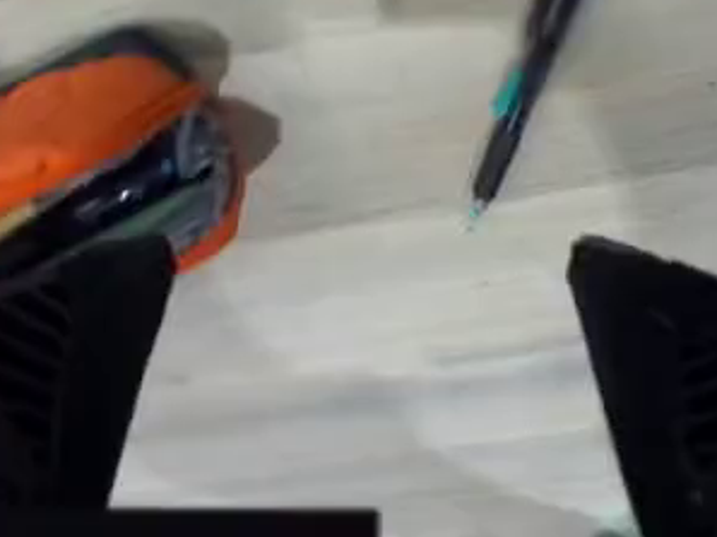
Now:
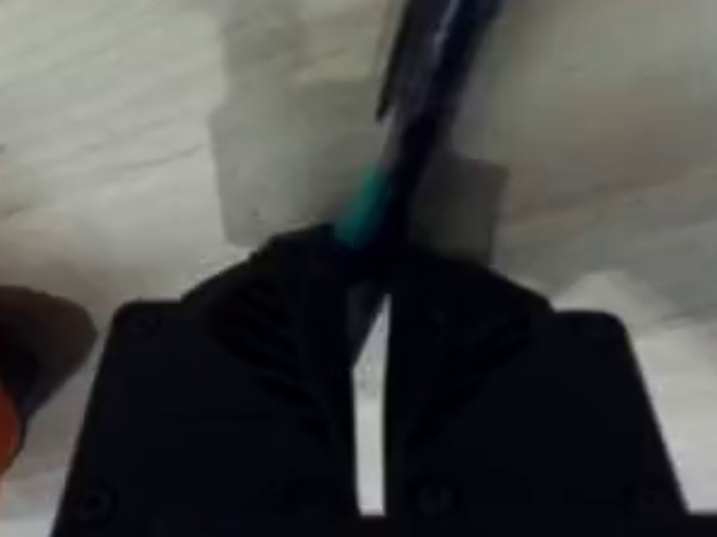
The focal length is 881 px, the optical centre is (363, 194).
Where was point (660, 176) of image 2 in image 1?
[619, 80]
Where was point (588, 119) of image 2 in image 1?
[590, 40]
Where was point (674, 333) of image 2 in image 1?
[611, 186]
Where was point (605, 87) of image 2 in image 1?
[601, 23]
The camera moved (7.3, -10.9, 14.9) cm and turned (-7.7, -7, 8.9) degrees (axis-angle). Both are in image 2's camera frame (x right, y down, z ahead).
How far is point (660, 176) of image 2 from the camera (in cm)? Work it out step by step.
Match in image 1: (619, 80)
Lens distortion: small
Without the rotation = (619, 80) rotated by (7.7, 7, -8.9) degrees = (718, -101)
Parallax in y = -101 - 176 = -277 px
Pixels from centre = -101 - 194 = -295 px
Depth = (focal length * move down - pixels from centre * move ahead) / parallax = (881 * (-10.9) - (-295) * 14.9) / (-277) = (-9602.9 - (-4395.5)) / (-277) = -5207.4 / (-277) = 18.8 cm
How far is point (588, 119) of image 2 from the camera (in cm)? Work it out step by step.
Match in image 1: (590, 40)
Lens distortion: small
Without the rotation = (590, 40) rotated by (7.7, 7, -8.9) degrees = (681, -139)
Parallax in y = -139 - 119 = -258 px
Pixels from centre = -139 - 194 = -333 px
Depth = (focal length * move down - pixels from centre * move ahead) / parallax = (881 * (-10.9) - (-333) * 14.9) / (-258) = (-9602.9 - (-4961.7)) / (-258) = -4641.2 / (-258) = 18.0 cm
